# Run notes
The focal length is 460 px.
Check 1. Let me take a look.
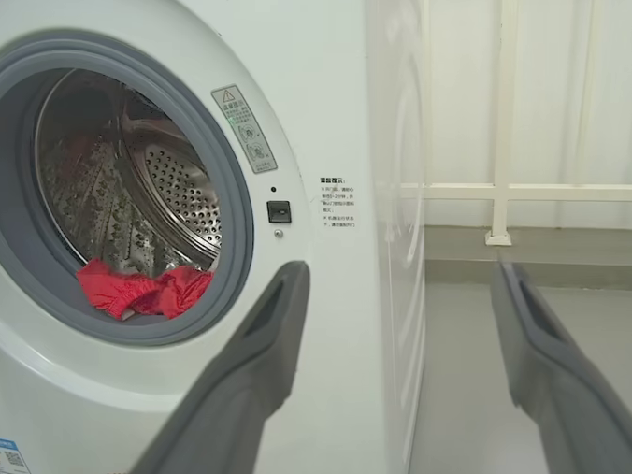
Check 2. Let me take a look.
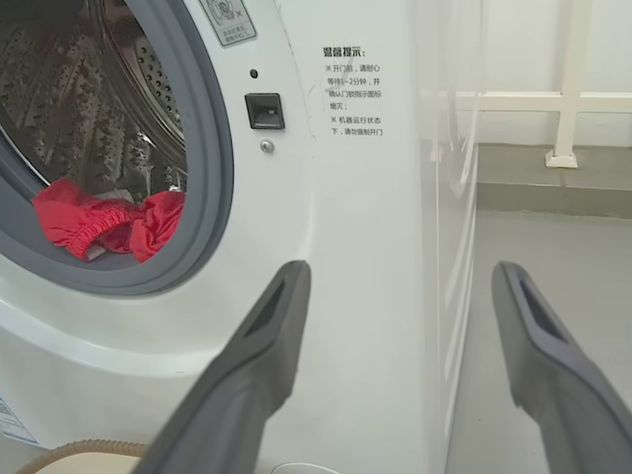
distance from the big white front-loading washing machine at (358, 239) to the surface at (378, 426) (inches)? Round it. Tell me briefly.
Estimated: 7 in.
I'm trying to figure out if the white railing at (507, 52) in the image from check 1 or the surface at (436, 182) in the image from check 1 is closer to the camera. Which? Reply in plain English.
The white railing at (507, 52) in the image from check 1, it seems.
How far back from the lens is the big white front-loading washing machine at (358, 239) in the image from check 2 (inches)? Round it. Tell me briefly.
Its depth is about 11 in.
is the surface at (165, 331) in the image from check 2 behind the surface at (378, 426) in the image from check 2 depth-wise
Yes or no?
yes
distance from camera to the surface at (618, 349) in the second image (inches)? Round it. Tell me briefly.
The depth is 26 in.
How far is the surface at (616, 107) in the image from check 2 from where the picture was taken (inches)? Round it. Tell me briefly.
Its depth is about 40 in.
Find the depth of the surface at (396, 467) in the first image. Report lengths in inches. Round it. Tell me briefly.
Estimated at 22 in.
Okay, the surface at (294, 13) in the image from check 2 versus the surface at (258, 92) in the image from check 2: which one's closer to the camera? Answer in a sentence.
That would be the surface at (294, 13) in the image from check 2.
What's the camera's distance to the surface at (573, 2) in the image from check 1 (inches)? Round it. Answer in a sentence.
The camera is 44 in from the surface at (573, 2) in the image from check 1.
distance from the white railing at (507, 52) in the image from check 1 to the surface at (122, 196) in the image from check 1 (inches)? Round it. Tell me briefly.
Just about 38 in.
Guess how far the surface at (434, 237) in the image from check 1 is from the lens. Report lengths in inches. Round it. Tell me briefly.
Roughly 55 in.
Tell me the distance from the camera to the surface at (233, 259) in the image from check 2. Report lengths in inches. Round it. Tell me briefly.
Roughly 14 in from the viewpoint.
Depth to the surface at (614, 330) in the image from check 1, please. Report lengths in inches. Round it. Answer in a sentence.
The camera is 39 in from the surface at (614, 330) in the image from check 1.
